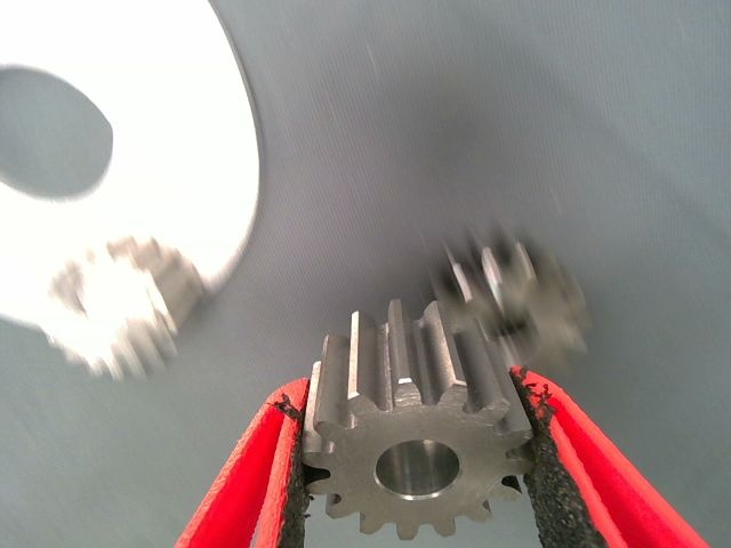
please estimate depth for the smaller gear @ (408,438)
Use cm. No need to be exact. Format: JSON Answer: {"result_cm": 7}
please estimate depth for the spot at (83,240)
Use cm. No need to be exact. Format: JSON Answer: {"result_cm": 15}
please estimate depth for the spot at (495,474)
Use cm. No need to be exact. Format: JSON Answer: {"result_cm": 8}
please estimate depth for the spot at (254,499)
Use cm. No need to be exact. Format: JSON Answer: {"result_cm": 7}
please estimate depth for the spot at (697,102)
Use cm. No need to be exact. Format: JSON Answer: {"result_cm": 14}
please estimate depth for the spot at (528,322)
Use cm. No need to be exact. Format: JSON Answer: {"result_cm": 15}
